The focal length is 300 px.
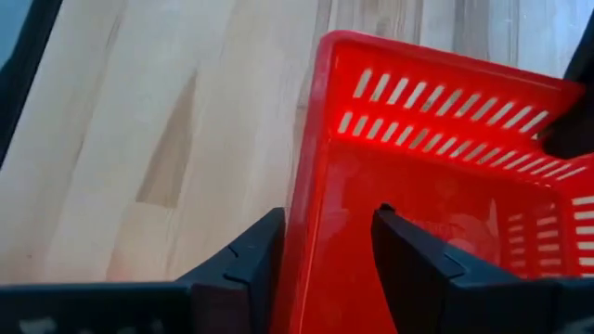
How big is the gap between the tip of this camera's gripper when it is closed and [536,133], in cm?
10.8

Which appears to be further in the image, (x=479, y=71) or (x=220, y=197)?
(x=220, y=197)

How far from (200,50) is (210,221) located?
0.145 meters

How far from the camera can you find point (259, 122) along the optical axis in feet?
0.824

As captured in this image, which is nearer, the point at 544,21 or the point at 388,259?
the point at 388,259

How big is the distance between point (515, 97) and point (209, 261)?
130mm

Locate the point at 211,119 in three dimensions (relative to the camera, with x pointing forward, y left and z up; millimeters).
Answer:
(247, 75, 39)

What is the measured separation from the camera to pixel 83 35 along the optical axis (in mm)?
248

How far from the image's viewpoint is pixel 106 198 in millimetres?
226

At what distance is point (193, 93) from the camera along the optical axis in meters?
0.250

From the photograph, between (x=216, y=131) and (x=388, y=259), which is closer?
(x=388, y=259)

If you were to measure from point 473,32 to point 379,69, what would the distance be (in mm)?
239

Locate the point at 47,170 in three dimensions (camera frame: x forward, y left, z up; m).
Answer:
(0.225, 0.193, -0.003)

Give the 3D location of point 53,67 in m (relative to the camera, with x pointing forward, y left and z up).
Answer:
(0.240, 0.201, 0.080)

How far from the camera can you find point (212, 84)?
25.3cm

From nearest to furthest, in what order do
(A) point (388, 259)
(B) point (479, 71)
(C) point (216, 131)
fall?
(A) point (388, 259)
(B) point (479, 71)
(C) point (216, 131)

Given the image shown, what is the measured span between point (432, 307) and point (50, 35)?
327 mm

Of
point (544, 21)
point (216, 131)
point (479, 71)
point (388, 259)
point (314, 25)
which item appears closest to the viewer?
point (388, 259)

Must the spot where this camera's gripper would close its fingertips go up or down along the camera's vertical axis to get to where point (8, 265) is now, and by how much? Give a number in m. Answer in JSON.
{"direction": "down", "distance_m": 0.051}

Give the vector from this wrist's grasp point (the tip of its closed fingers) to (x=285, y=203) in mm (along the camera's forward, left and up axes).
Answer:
(132, 24, -11)

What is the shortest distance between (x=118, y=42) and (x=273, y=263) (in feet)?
0.857

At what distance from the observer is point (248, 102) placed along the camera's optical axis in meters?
0.253

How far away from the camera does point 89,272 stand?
216 mm

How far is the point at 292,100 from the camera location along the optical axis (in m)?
0.258

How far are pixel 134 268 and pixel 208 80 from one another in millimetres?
158

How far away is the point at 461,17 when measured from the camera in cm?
29.3

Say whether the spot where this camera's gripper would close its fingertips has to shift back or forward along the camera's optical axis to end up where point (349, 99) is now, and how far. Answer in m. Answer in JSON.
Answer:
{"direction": "forward", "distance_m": 0.030}
